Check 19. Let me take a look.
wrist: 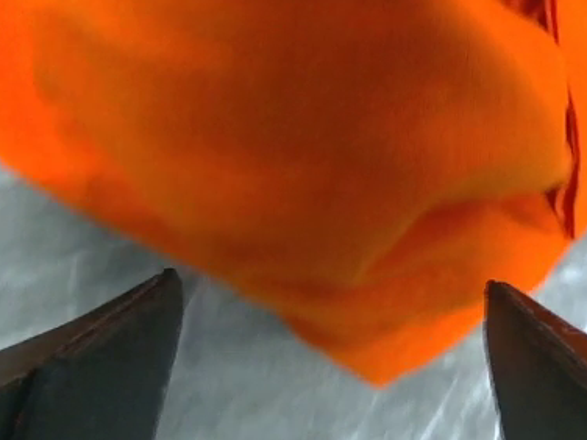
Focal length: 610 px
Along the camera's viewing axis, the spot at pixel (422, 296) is 0.16 metres out.
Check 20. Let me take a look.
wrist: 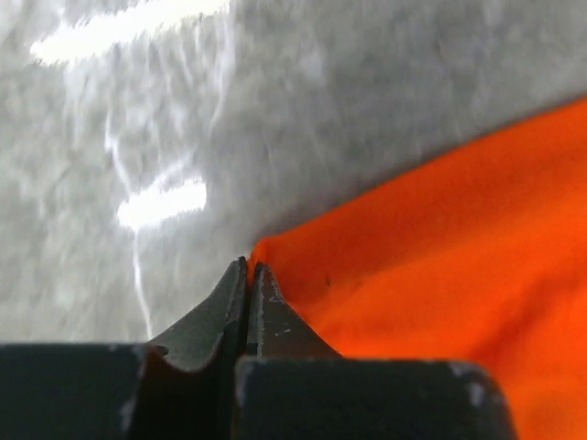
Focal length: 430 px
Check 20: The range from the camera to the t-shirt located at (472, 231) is 0.15 metres.
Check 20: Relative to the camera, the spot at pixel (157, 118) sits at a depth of 0.14 metres.
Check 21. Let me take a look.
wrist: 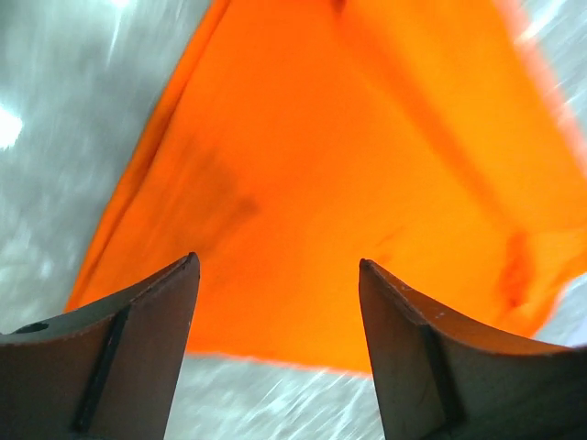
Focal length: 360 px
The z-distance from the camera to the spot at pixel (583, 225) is 0.45 metres.
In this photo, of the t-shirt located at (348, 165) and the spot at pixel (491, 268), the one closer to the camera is the t-shirt located at (348, 165).
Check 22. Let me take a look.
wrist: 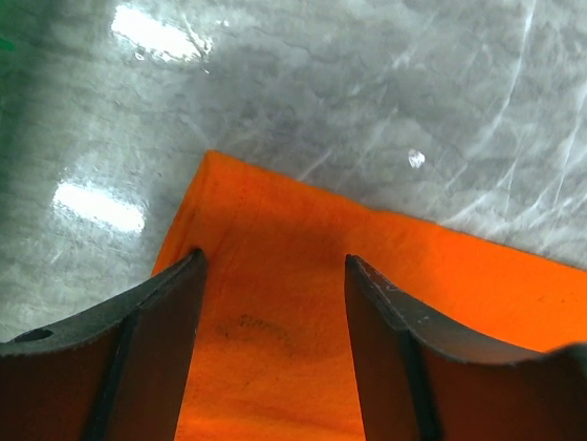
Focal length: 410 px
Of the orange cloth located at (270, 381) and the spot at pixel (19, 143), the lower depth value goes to the spot at pixel (19, 143).
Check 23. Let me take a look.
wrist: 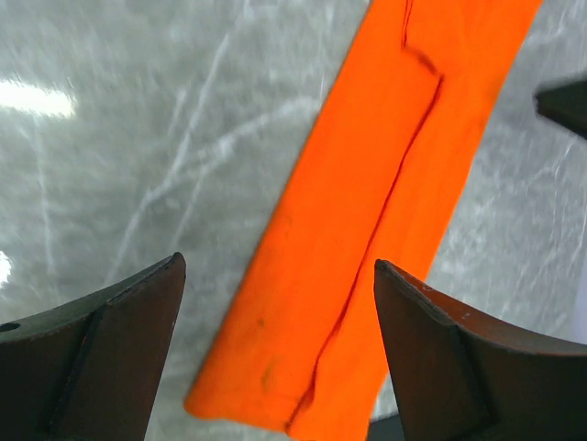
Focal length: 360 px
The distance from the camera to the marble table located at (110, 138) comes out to 0.22 metres.
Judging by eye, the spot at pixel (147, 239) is 0.24 metres from the camera.
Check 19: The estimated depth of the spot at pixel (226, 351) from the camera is 0.18 metres.
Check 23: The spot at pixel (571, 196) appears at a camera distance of 0.58 metres.
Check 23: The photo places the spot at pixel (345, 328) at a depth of 0.34 metres.
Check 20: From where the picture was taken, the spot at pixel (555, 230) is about 0.15 metres away.
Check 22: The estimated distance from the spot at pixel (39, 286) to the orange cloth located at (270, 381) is 0.10 metres.
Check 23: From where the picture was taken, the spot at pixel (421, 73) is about 0.34 metres away.
